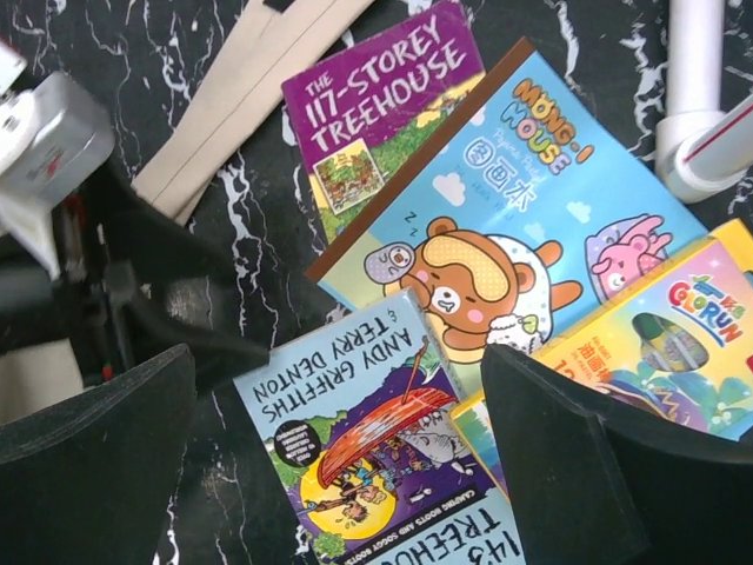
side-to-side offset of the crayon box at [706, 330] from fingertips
right: 202 mm
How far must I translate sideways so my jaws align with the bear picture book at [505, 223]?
right: 104 mm
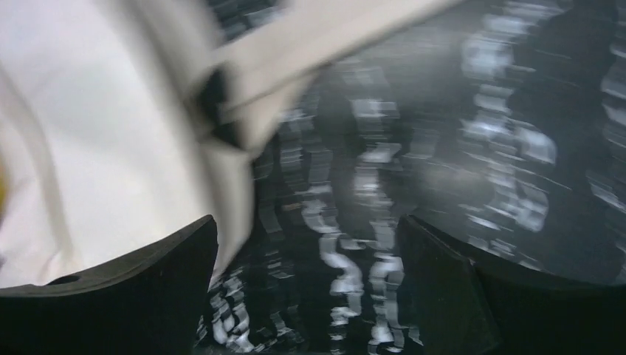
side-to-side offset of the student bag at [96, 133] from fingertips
left: 150 mm
